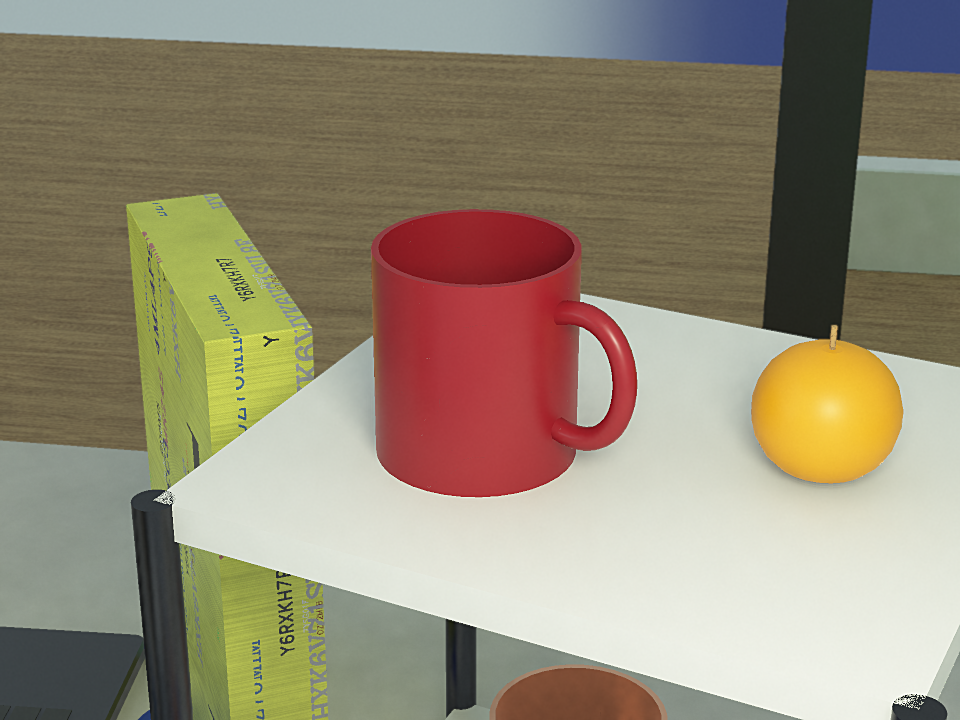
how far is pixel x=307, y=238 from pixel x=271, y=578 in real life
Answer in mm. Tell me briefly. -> approx 3080 mm
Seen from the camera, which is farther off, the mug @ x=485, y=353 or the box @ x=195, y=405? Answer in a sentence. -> The box lies farther out.
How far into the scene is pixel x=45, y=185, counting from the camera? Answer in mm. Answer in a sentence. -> The camera is 4280 mm from pixel x=45, y=185.
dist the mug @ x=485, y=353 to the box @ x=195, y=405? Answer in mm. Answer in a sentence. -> That's roughly 243 mm.
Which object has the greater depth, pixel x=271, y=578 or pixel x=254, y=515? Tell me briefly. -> pixel x=271, y=578
